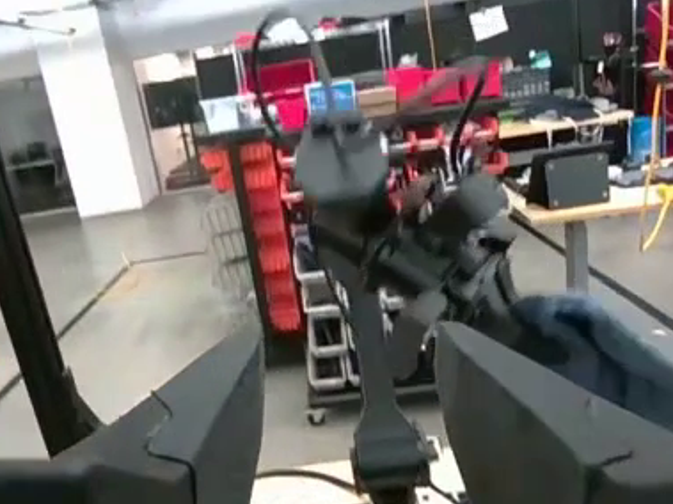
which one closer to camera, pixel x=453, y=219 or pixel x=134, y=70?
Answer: Pixel x=453, y=219.
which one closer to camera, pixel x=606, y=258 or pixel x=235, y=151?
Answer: Pixel x=235, y=151.
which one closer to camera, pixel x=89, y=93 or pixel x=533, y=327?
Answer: Pixel x=533, y=327.
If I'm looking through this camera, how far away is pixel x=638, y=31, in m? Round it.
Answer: Approximately 4.4 m.
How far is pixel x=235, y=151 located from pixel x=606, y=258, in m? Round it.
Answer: Approximately 2.4 m.
